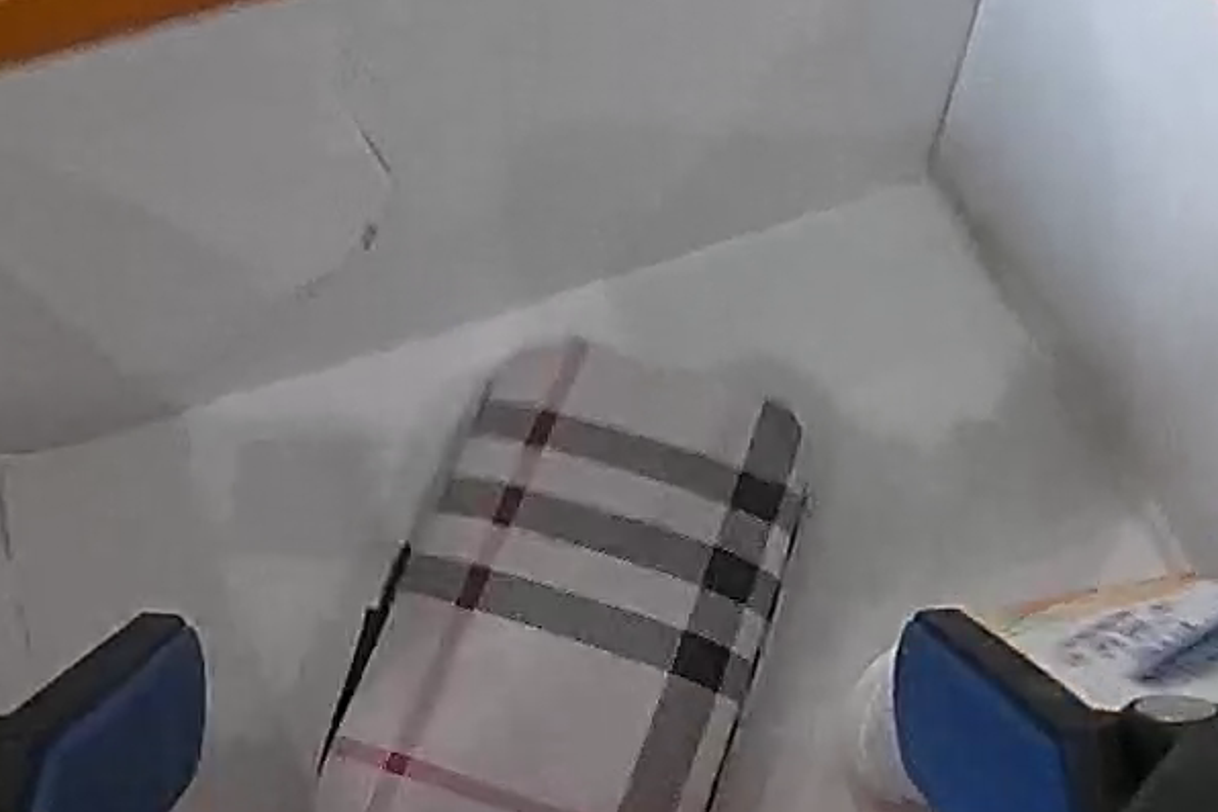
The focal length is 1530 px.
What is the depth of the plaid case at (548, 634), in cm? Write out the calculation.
Actual span ≈ 6.3 cm
Edges: (383, 581), (748, 699)
Span in pixels = sqrt((748 - 383)^2 + (699 - 581)^2) = 384 px
Distance = focal length * actual span / span in pixels = 1530 * 6.3 / 384 = 25.1 cm
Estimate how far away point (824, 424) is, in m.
0.287
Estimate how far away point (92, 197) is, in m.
0.232
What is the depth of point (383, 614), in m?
0.250
